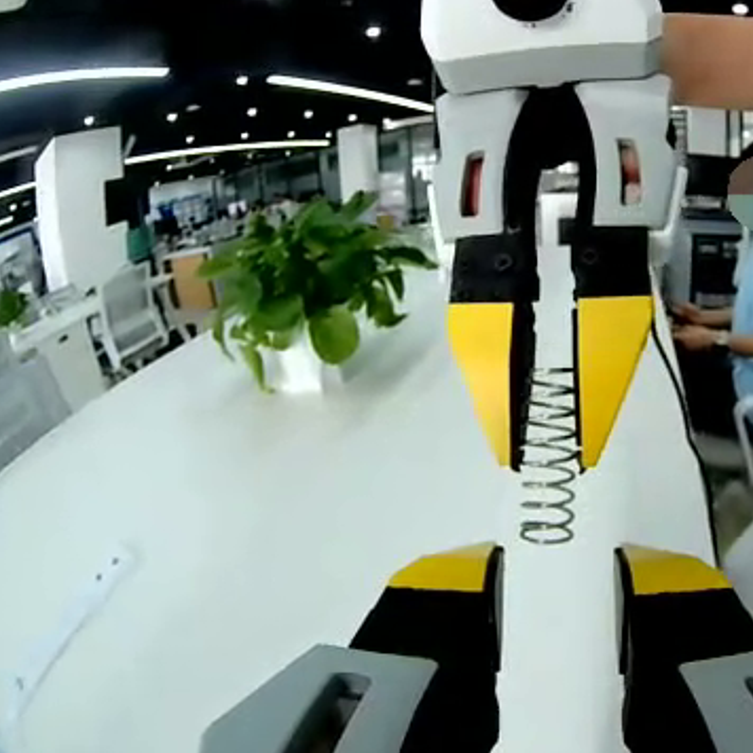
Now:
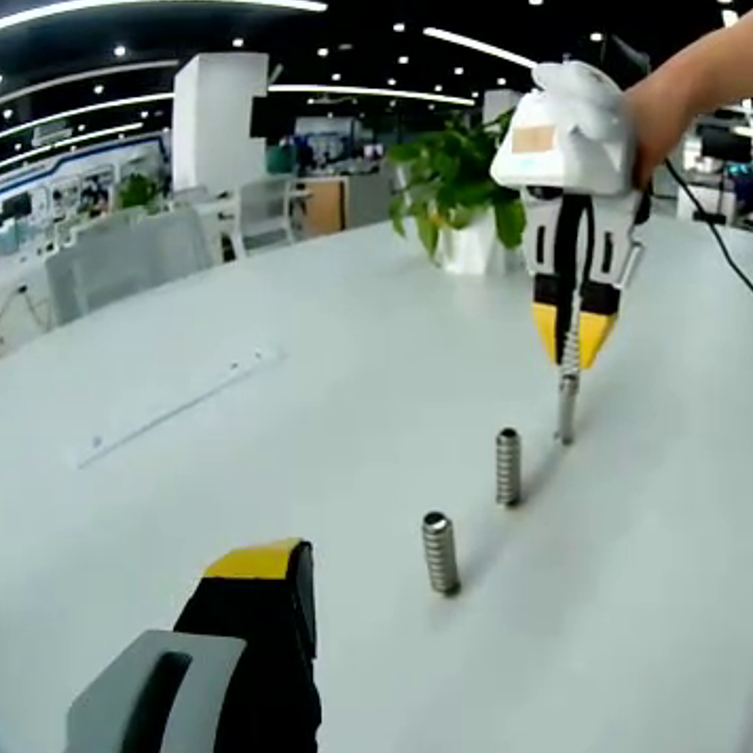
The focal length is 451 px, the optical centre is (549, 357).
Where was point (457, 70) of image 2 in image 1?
[307, 114]
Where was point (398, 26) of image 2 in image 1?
[241, 79]
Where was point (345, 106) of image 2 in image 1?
[204, 166]
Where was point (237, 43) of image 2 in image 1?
[89, 121]
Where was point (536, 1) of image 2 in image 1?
[373, 32]
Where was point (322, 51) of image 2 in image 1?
[171, 116]
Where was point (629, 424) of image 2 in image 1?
hidden
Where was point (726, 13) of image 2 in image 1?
hidden
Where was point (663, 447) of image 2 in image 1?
[515, 639]
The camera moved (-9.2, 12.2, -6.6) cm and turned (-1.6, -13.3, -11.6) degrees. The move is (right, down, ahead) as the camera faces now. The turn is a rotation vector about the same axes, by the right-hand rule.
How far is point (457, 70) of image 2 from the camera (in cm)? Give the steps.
Match in image 1: (307, 114)
Lens distortion: too large to triangulate
Estimated depth ≈ 551.8 cm
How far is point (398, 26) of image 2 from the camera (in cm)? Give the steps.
Match in image 1: (241, 79)
Lens distortion: too large to triangulate
Estimated depth ≈ 404.4 cm
